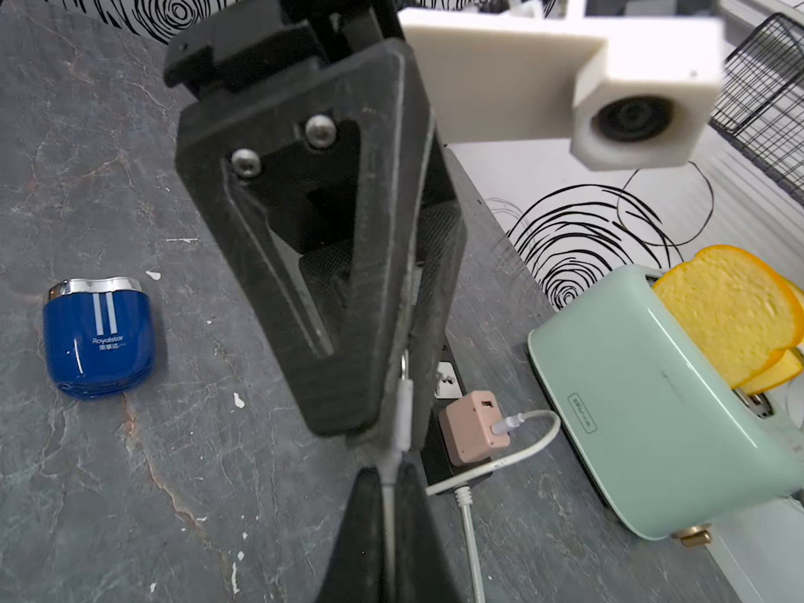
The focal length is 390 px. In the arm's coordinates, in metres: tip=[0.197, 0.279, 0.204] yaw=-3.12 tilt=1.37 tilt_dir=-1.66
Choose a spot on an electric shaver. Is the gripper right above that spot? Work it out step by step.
Electric shaver: pixel (99, 337)
Spot straight below the gripper: below the image
Error right in the image ≈ -0.111 m
Error up in the image ≈ 0.109 m
Image right, in the arm's axes = (cos(yaw), sin(yaw)) = (cos(-3.12), sin(-3.12)) = (-1.000, -0.022)
Image up, in the arm's axes = (-sin(yaw), cos(yaw)) = (0.022, -1.000)
Move = error right × image right + error up × image up = -0.111 × (-1.000, -0.022) + 0.109 × (0.022, -1.000) = (0.113, -0.107) m
New position = tip + move = (0.197, 0.279) + (0.113, -0.107) = (0.310, 0.172) m
Length of the move = √(0.113² + (-0.107)²) = 0.156 m
Lined up (within 0.02 m)? 0.156 ≥ 0.02, so no
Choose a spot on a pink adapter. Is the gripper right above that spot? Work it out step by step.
Pink adapter: pixel (471, 426)
Spot straight below the gripper: below the image
Error right in the image ≈ 0.142 m
Error up in the image ≈ 0.115 m
Image right, in the arm's axes = (cos(yaw), sin(yaw)) = (cos(-3.12), sin(-3.12)) = (-1.000, -0.022)
Image up, in the arm's axes = (-sin(yaw), cos(yaw)) = (0.022, -1.000)
Move = error right × image right + error up × image up = 0.142 × (-1.000, -0.022) + 0.115 × (0.022, -1.000) = (-0.139, -0.118) m
New position = tip + move = (0.197, 0.279) + (-0.139, -0.118) = (0.058, 0.161) m
Length of the move = √((-0.139)² + (-0.118)²) = 0.182 m
Lined up (within 0.02 m)? 0.182 ≥ 0.02, so no
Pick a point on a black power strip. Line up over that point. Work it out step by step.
Black power strip: pixel (437, 468)
Spot straight below the gripper: below the image
Error right in the image ≈ 0.142 m
Error up in the image ≈ 0.106 m
Image right, in the arm's axes = (cos(yaw), sin(yaw)) = (cos(-3.12), sin(-3.12)) = (-1.000, -0.022)
Image up, in the arm's axes = (-sin(yaw), cos(yaw)) = (0.022, -1.000)
Move = error right × image right + error up × image up = 0.142 × (-1.000, -0.022) + 0.106 × (0.022, -1.000) = (-0.140, -0.109) m
New position = tip + move = (0.197, 0.279) + (-0.140, -0.109) = (0.057, 0.170) m
Length of the move = √((-0.140)² + (-0.109)²) = 0.177 m
Lined up already (within 0.02 m)? 0.177 ≥ 0.02, so no
